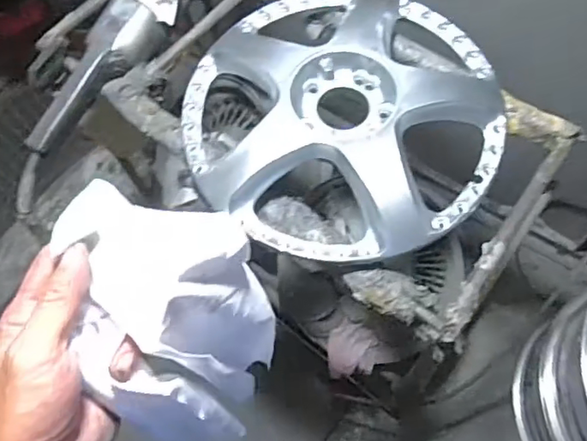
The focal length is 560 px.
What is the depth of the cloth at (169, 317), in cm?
39.8
